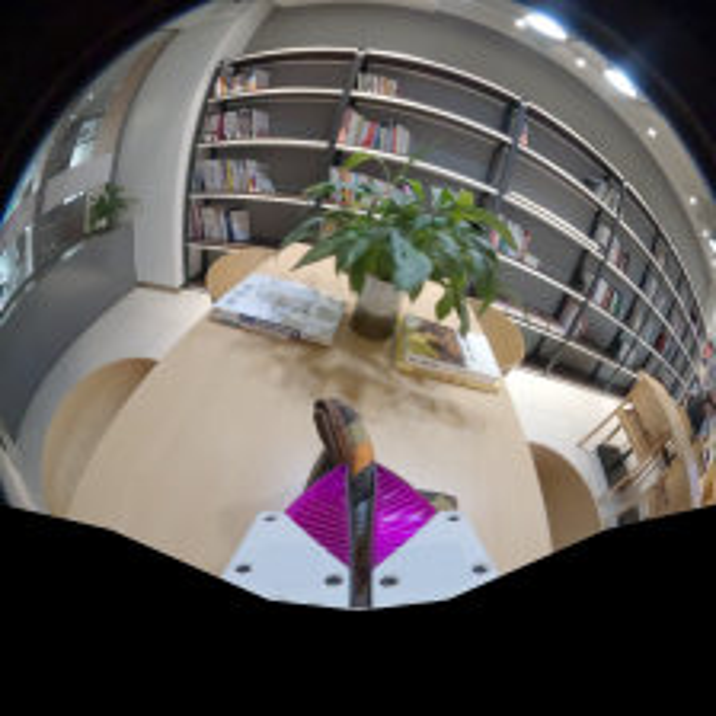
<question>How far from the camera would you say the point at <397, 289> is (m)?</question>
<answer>Depth: 0.35 meters.</answer>
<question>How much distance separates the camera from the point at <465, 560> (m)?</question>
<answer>Estimated at 0.07 meters.</answer>
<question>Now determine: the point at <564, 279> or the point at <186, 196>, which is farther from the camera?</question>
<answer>The point at <564, 279> sits farther back.</answer>
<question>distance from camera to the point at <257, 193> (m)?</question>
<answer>It's 1.61 meters away.</answer>
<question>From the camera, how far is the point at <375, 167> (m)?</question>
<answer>1.61 meters from the camera.</answer>
